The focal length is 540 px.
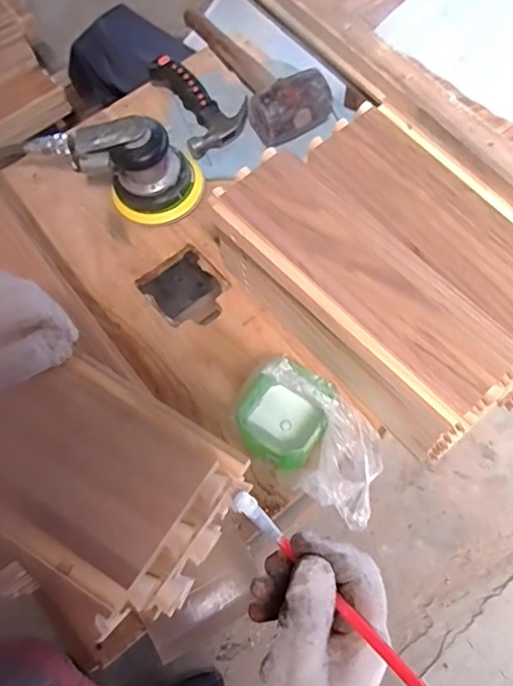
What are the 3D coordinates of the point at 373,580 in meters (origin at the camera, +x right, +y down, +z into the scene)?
(0.065, 0.130, 0.275)

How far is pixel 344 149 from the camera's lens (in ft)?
1.989

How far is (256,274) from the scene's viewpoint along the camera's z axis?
0.660 meters

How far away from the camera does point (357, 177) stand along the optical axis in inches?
23.18

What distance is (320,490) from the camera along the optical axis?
1.746 feet

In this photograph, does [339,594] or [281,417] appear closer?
[339,594]

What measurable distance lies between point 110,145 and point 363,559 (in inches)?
22.19

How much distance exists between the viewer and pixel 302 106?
0.712m

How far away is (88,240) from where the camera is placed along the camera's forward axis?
0.712 metres

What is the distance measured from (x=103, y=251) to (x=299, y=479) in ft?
1.255

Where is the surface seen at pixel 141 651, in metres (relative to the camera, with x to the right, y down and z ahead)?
(-0.250, 0.676, 1.105)

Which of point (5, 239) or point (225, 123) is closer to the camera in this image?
point (5, 239)

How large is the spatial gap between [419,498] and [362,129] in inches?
37.05

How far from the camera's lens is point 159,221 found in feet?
2.353

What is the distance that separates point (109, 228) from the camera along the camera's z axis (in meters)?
0.722

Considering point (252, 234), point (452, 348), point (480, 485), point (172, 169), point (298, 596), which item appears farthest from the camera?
point (480, 485)

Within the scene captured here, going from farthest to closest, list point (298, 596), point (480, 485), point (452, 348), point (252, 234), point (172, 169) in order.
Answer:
point (480, 485), point (172, 169), point (252, 234), point (452, 348), point (298, 596)

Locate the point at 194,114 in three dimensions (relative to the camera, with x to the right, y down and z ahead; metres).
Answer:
(-0.079, -0.298, 0.770)

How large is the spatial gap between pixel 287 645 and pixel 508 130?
2.230 feet

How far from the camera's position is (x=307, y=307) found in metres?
0.533

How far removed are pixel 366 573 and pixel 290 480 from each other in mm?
269

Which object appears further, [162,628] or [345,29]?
[345,29]

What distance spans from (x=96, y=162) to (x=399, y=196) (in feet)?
1.173
